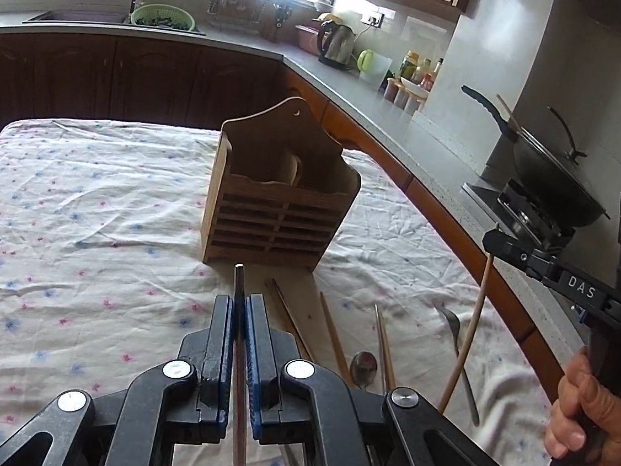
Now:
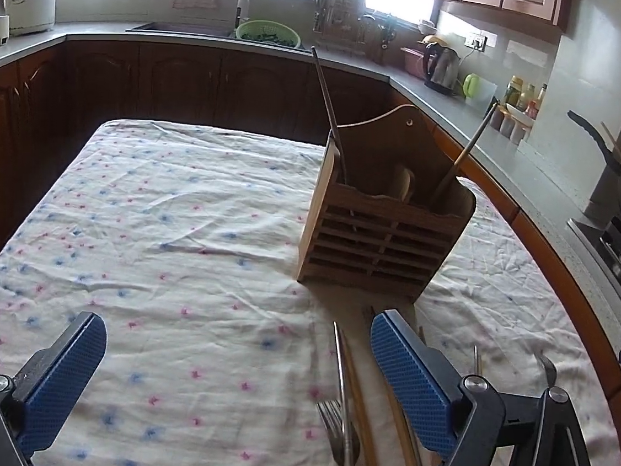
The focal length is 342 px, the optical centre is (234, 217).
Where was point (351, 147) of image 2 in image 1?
[241, 140]
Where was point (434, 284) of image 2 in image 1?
[330, 253]
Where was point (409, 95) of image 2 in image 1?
[302, 73]
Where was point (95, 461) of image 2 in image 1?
hidden
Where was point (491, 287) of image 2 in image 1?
[387, 250]
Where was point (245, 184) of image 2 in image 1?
[146, 175]
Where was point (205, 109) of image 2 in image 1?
[101, 97]
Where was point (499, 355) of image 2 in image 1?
[400, 311]
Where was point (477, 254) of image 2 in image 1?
[371, 222]
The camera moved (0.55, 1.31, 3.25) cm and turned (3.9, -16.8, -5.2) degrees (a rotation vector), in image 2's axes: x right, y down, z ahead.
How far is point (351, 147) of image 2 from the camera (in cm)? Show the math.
Match in image 1: (241, 140)
Lens distortion: too large to triangulate
Estimated depth ≈ 30.8 cm
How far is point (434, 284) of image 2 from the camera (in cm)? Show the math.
Match in image 1: (330, 253)
Lens distortion: too large to triangulate
Estimated depth ≈ 35.4 cm
